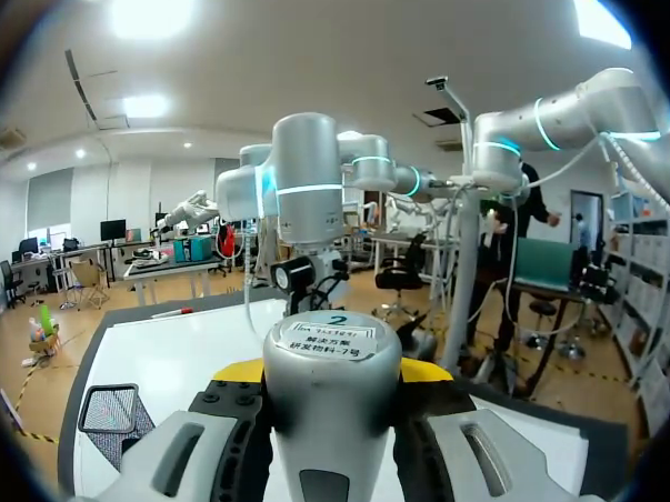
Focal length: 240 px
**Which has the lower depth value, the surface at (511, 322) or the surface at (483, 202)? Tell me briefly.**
The nearer one is the surface at (483, 202).

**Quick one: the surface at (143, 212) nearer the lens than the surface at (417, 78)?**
No.

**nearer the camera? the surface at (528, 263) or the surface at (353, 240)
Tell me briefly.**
The surface at (528, 263), by the look of it.

